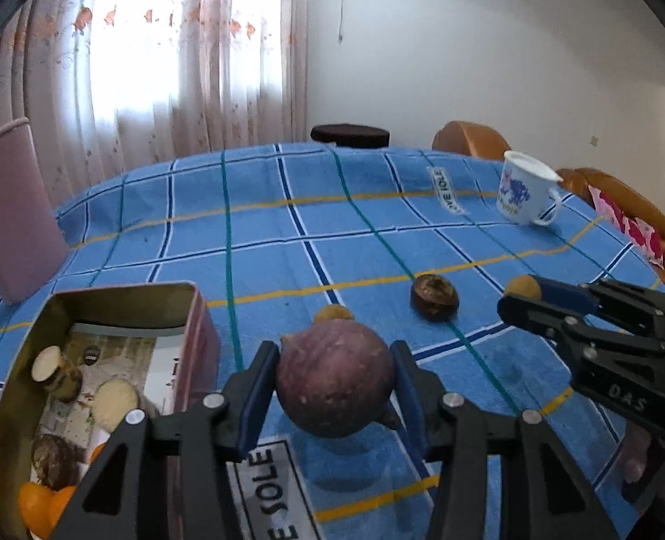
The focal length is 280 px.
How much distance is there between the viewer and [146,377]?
5.61 inches

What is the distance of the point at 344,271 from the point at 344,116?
2444mm

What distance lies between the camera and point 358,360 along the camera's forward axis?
91 millimetres

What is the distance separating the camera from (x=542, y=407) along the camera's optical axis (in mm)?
130

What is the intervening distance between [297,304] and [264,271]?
0.052 metres

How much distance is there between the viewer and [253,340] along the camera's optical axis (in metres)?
0.178

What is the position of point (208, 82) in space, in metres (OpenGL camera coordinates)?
(-0.630, 0.961, -1.064)

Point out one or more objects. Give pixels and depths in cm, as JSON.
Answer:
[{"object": "blue cloth", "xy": [297, 204], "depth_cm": 33.6}, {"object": "tin box", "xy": [125, 290], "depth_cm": 14.7}, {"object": "big purple fruit", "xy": [335, 375], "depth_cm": 8.7}]

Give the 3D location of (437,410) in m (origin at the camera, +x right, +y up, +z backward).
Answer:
(0.032, -0.043, -0.072)

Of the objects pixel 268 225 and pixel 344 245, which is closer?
pixel 344 245

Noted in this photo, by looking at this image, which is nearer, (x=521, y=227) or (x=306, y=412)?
(x=306, y=412)

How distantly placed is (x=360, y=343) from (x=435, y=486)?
0.310ft

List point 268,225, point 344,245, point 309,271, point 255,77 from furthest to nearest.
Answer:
point 255,77
point 268,225
point 344,245
point 309,271

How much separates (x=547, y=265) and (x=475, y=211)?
0.143 m

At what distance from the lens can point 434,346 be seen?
18.0 centimetres

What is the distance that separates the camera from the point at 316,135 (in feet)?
6.197

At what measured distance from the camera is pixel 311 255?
257mm

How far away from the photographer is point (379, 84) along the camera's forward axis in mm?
2005
